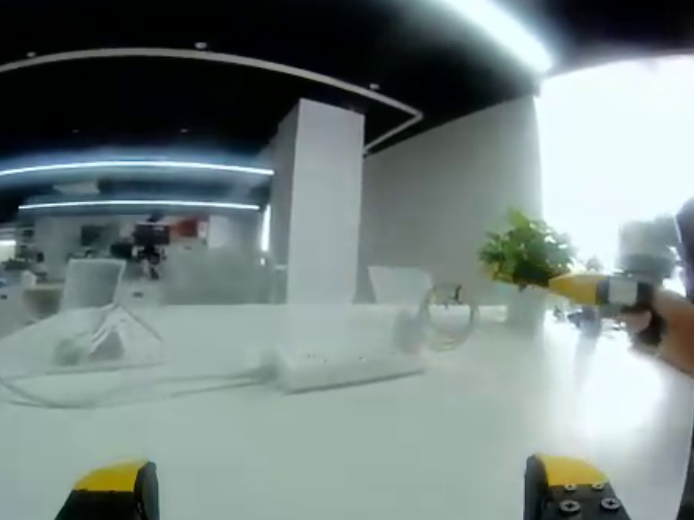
Is the charger at pixel (102, 343) in excess of 30 in from the lens? Answer: no
Which would the camera see as farther away: the spot at pixel (556, 492) or the wide white desk at pixel (336, 495)? Answer: the wide white desk at pixel (336, 495)
What's the distance to the long white bar at pixel (347, 368) from the camera position? Answer: approx. 13.5 in
What distance separates the spot at pixel (152, 403) from the camera? Answer: approx. 9.5 in
